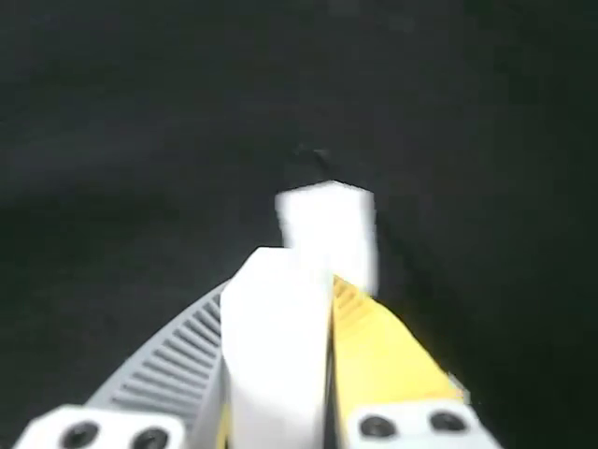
**Question:** The point at 142,311 is how far from the camera in inches?
**Answer:** 8.0 inches or so.

**Question:** The point at 20,117 and the point at 182,369: which of them is farther from the lens?
**Answer:** The point at 20,117.

**Question:** Checking: how far is the point at 509,47 from the point at 557,367 in inches?
**Answer:** Roughly 5.8 inches in a straight line.

**Question:** How far off is the point at 332,47 from whoever took this picture in inches?
**Answer:** Its depth is about 8.1 inches.

**Question:** Between the point at 20,117 and the point at 332,47, what's the distance in inches?
**Answer:** My estimate is 6.3 inches.

